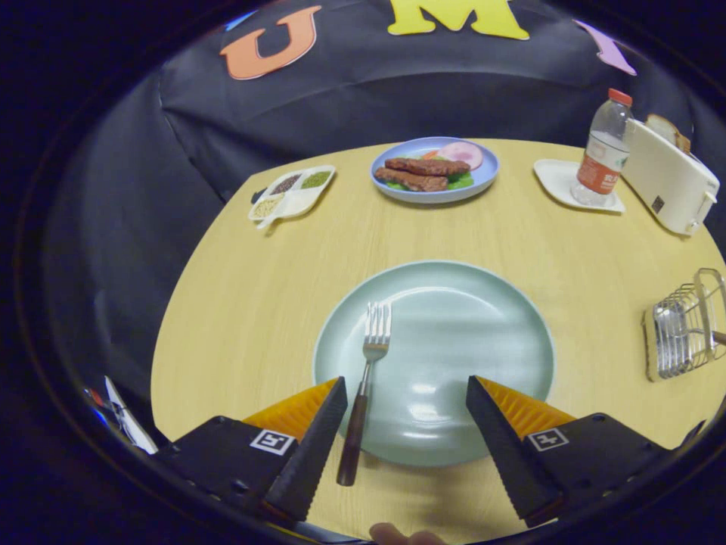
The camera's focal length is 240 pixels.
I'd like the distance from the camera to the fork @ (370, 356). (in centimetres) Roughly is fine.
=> About 21 cm
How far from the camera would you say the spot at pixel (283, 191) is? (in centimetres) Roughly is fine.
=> About 44 cm
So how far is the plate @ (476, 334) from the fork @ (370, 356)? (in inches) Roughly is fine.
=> About 4 in
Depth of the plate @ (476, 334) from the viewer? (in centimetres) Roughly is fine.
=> About 20 cm
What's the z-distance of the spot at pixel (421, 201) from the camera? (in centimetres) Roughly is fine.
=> About 31 cm
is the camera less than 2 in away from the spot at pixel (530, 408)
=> No
